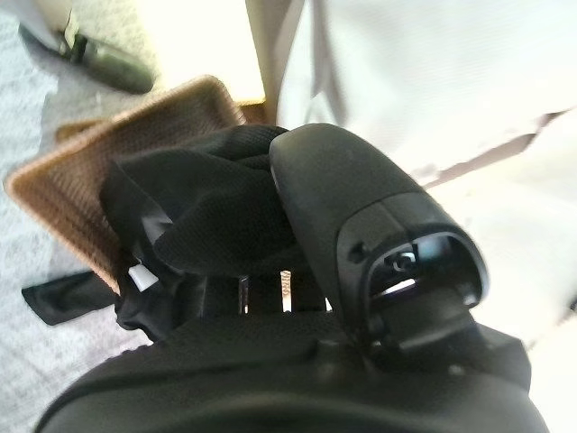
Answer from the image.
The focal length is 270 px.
Question: Is it more than 40 cm from the camera to the spot at [291, 115]? Return a boolean.
Answer: true

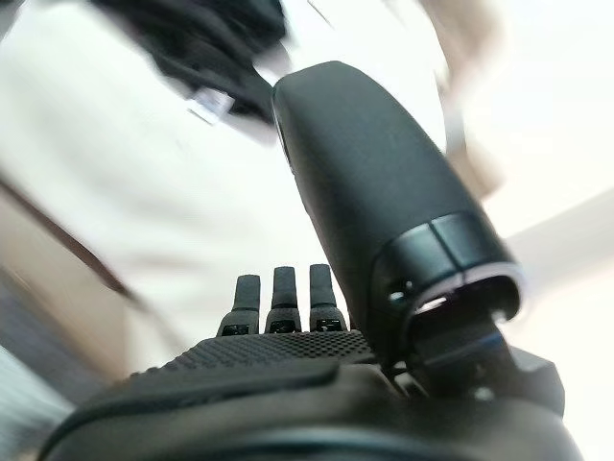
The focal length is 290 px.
Question: Is it more than 34 cm from the camera to the spot at [273, 167]? Return a boolean.
Answer: true

